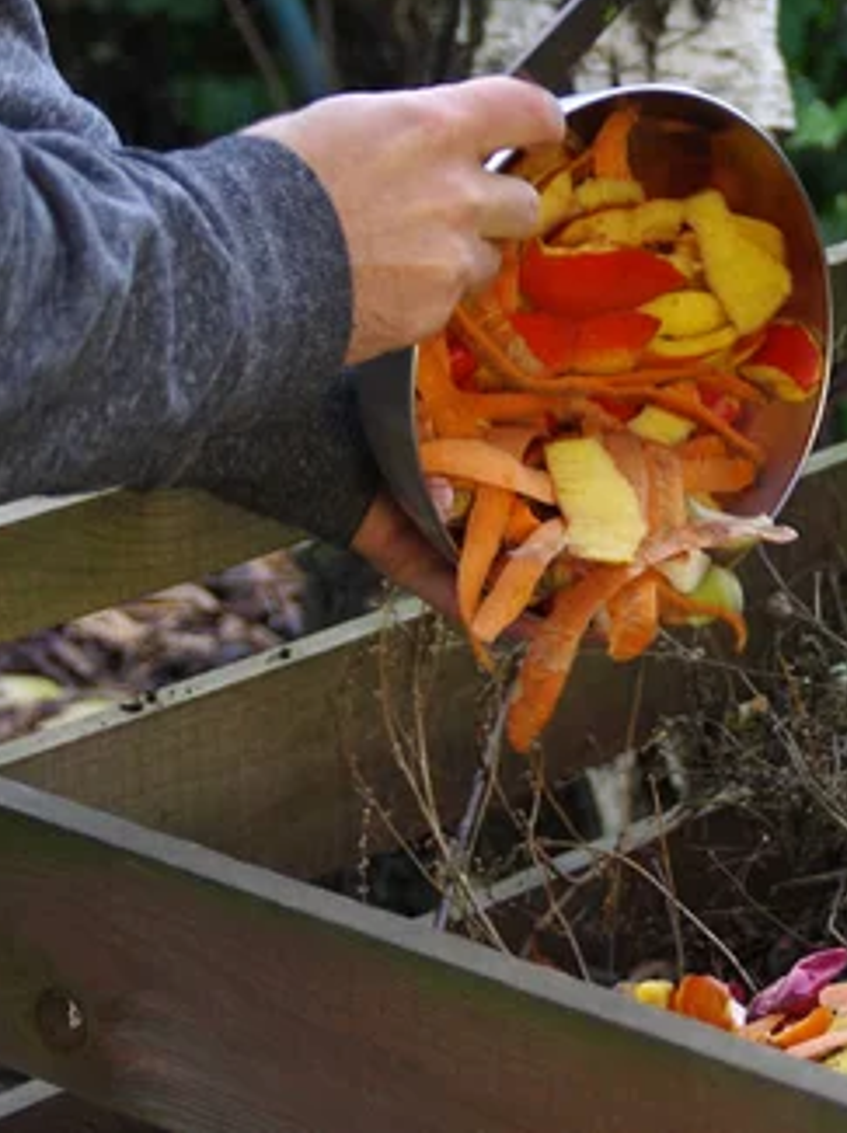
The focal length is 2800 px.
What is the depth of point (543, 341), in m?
1.914
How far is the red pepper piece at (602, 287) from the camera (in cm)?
187.5
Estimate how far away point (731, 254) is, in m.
1.935
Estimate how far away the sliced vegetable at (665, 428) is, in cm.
194.0
